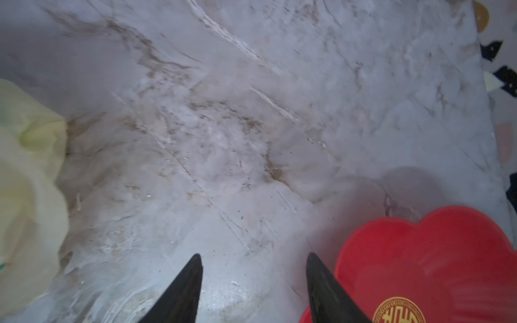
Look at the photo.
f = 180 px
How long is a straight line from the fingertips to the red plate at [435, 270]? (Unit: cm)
22.5
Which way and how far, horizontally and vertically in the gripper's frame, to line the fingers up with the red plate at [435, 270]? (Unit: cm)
right: 19.3; down: 9.8
